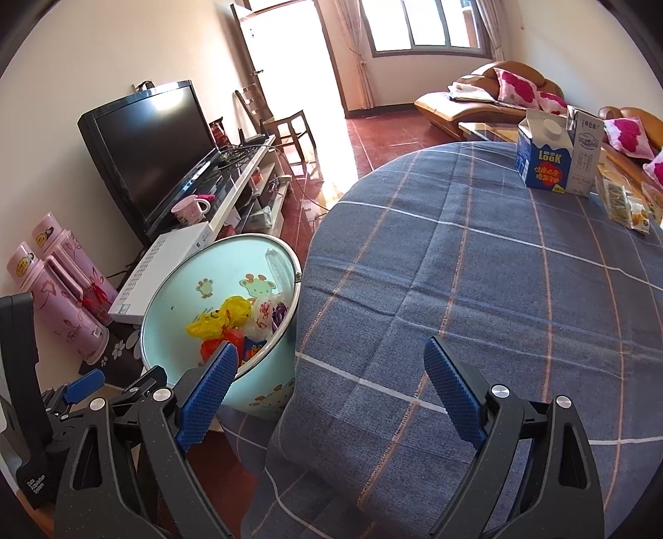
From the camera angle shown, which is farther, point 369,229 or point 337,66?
point 337,66

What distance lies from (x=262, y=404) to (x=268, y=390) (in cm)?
3.4

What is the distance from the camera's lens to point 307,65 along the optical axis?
2.526 meters

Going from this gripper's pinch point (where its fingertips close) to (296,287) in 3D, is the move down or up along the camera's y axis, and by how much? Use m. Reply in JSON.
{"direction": "up", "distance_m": 0.023}

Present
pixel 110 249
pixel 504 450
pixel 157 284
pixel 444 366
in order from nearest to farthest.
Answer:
pixel 504 450, pixel 444 366, pixel 157 284, pixel 110 249

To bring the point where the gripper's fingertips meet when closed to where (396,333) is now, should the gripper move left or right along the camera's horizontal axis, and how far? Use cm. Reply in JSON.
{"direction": "right", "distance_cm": 4.6}

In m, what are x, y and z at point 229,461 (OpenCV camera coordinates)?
(-0.339, 0.654, 0.660)

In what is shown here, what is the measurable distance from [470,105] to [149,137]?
2.086 meters

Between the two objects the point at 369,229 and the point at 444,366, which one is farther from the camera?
the point at 369,229

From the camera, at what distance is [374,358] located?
16.0cm

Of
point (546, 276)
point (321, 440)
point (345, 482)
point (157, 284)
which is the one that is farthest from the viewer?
point (157, 284)

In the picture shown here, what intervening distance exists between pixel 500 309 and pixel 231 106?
2.328 m

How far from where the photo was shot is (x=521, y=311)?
15.8 centimetres

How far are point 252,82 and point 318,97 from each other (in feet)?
3.630

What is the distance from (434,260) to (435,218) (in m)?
0.066

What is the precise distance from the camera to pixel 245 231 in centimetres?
114.5

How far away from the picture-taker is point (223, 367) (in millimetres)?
95

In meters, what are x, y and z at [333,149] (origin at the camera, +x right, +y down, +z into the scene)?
(0.054, -1.163, 2.247)

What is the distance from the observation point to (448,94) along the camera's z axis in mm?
1688

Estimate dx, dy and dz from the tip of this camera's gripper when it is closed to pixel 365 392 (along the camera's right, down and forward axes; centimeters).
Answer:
(2.2, 3.8, 1.5)

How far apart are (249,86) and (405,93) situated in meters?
2.095

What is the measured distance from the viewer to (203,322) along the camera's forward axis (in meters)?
0.319

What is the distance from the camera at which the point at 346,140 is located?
2389 millimetres

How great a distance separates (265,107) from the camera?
2159mm

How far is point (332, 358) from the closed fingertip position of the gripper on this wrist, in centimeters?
4.4

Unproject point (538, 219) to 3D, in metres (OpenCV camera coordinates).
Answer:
(0.245, -0.061, 0.218)
